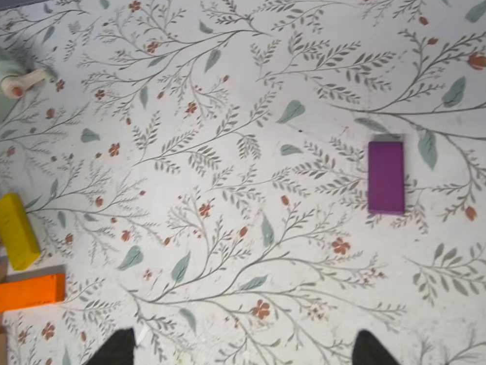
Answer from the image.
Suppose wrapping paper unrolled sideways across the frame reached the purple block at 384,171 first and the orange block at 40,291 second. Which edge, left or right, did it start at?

Right.

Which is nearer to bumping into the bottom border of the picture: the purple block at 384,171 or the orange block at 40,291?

The orange block.

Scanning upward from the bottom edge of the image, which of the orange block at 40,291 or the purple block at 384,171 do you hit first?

The orange block.

